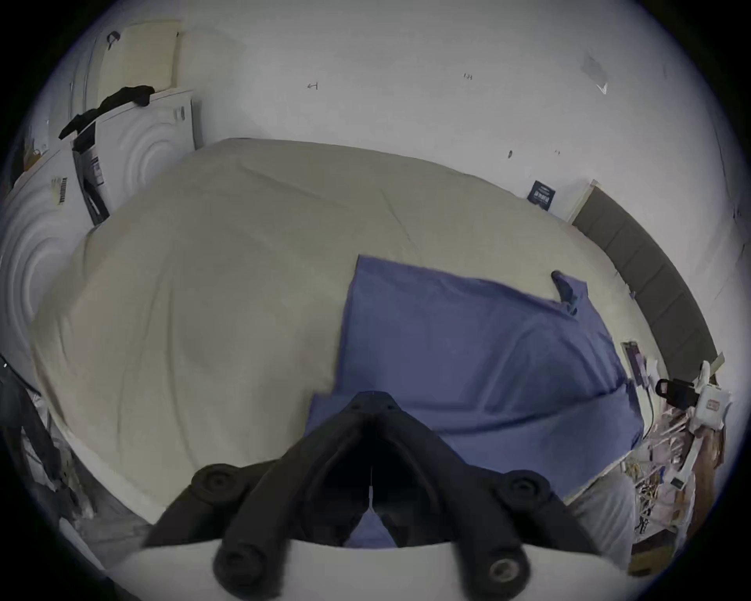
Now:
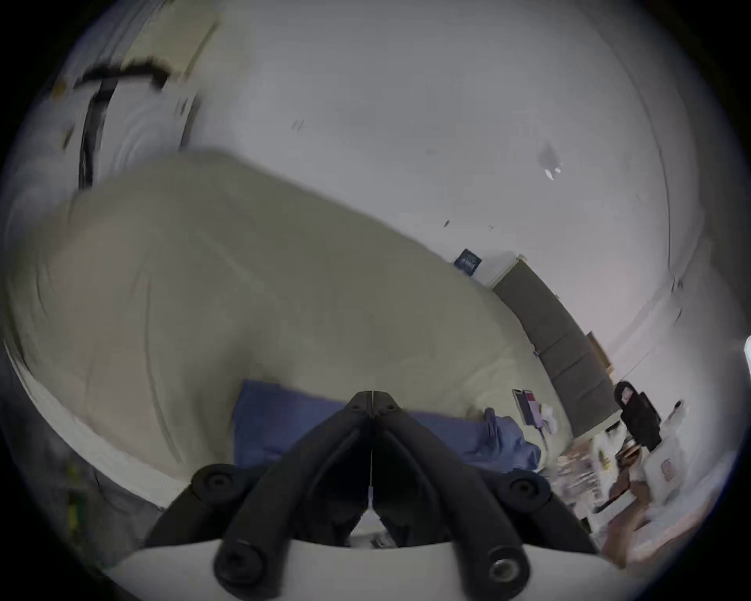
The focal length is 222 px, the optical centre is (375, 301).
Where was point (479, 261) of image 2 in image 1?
[552, 192]
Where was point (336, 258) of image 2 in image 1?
[404, 210]
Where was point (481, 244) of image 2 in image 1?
[550, 174]
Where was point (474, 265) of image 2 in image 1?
[548, 197]
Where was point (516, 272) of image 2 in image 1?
[594, 200]
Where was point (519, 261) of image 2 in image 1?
[594, 188]
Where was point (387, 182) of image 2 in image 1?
[432, 122]
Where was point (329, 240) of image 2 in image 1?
[389, 192]
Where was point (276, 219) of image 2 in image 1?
[318, 183]
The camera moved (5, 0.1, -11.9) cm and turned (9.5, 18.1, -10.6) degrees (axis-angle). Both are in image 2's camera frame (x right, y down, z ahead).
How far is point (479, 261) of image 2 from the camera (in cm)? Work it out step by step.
In image 1: (552, 192)
Lens distortion: too large to triangulate
Estimated depth ~ 139.9 cm
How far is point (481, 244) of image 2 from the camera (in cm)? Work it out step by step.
In image 1: (550, 174)
Lens distortion: too large to triangulate
Estimated depth ~ 131.8 cm
